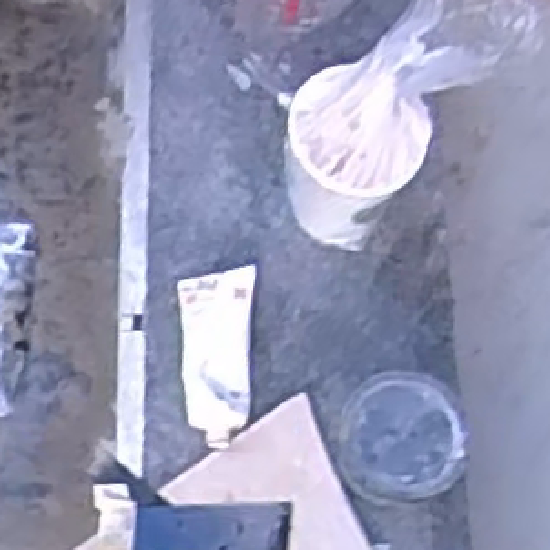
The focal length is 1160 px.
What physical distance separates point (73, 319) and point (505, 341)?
1.561 ft

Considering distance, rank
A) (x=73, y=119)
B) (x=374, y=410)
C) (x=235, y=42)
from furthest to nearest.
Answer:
(x=73, y=119) > (x=235, y=42) > (x=374, y=410)

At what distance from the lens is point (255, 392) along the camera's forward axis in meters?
0.639

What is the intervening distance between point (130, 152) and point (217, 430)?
0.738 m

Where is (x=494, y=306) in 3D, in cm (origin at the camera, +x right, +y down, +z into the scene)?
(19.5, 2.9, 106.0)

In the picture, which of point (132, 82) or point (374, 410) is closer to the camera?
point (374, 410)

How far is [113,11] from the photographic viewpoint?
4.647ft

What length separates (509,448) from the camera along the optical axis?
3.352 feet

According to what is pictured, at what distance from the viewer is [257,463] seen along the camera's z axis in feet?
2.019

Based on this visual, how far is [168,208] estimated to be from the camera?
679 mm

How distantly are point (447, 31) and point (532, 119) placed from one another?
63.4cm

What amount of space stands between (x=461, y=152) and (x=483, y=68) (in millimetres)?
591

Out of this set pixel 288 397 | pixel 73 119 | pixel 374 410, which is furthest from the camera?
pixel 73 119

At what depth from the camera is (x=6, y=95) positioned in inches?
53.27

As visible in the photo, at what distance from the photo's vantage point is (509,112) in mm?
1141

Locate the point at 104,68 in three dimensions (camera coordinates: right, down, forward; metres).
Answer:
(-0.201, -0.244, 1.369)

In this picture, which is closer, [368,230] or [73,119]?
[368,230]

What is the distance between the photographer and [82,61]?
1.373 meters

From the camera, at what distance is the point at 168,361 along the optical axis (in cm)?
64.3

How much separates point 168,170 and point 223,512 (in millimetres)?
208

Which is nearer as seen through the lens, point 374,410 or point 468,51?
point 468,51

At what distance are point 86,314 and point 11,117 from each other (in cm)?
26.2

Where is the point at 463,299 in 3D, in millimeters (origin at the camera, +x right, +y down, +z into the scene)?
(167, 22, 1054)
